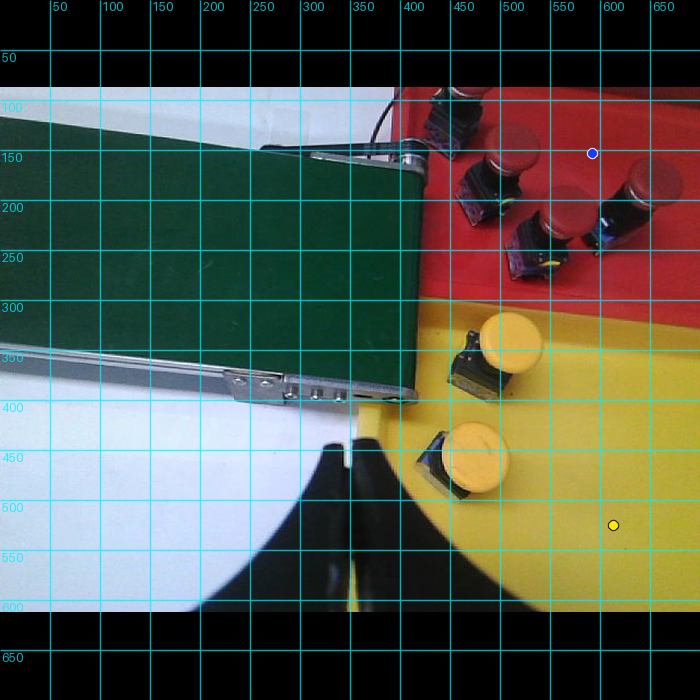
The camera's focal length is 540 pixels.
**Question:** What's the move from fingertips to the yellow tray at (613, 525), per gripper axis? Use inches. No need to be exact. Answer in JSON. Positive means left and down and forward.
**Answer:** {"left_in": -7, "down_in": 7, "forward_in": 8}

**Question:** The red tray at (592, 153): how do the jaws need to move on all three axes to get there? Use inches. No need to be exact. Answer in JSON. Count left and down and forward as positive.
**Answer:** {"left_in": -8, "down_in": -2, "forward_in": 16}

